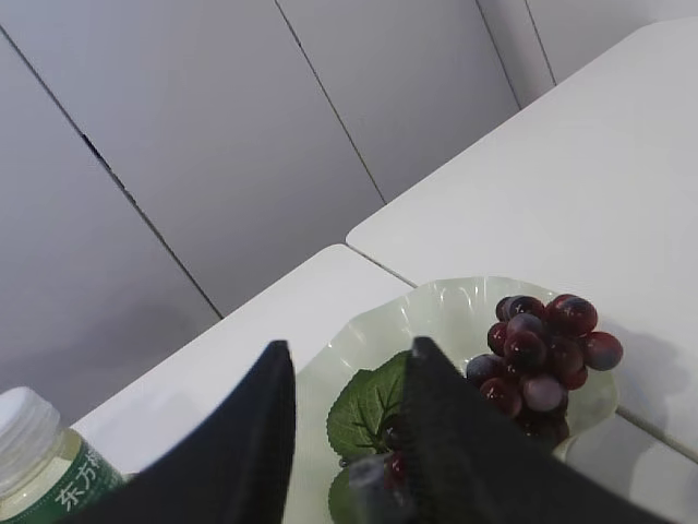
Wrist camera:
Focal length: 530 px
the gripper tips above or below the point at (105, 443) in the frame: Above.
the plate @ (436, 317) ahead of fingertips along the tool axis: 0.248 metres.
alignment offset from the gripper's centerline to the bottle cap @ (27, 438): Left: 0.117 metres; down: 0.076 metres.
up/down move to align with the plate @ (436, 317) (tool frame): Down: 0.150 metres.
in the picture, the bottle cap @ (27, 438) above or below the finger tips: Below.
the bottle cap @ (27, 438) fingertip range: 0.151 metres.
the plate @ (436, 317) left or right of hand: Right.
